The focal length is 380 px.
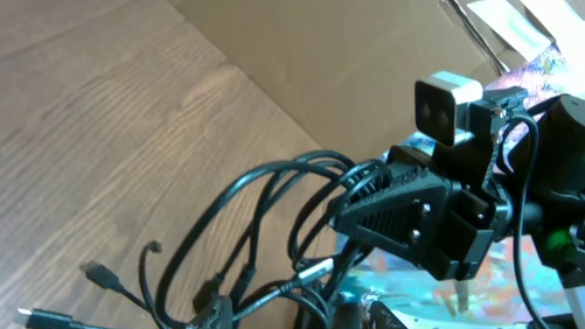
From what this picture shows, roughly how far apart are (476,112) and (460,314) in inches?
51.79

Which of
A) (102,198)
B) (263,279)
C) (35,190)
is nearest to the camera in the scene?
(35,190)

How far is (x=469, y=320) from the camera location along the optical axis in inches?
52.19

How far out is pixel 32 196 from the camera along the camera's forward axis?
1.500 ft

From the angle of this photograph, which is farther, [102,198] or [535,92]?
[535,92]

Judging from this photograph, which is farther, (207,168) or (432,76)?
(207,168)

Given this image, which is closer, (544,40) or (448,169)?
(448,169)

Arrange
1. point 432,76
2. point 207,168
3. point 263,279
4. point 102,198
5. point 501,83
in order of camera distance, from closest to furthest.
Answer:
point 432,76
point 102,198
point 263,279
point 207,168
point 501,83

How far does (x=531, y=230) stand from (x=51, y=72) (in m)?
0.640

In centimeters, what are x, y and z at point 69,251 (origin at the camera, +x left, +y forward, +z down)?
(26.5, 45.1, 10.4)

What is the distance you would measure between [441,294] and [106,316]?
115.5cm

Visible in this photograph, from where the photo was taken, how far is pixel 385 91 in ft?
2.892

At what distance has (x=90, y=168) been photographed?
528 mm

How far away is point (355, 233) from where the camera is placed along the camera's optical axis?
24.9 cm

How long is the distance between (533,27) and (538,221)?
1.995 feet

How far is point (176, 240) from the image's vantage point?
1.833ft

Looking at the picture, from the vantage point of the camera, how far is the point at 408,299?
4.335ft

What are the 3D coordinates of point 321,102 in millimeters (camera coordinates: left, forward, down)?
(-72, 933, -151)

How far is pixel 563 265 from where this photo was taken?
0.302 meters

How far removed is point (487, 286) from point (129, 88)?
1221 millimetres

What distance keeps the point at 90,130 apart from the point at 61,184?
4.15 inches

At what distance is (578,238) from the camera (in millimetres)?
295

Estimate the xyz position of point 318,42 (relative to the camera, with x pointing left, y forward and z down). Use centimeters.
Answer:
(-5.8, 85.6, -27.1)
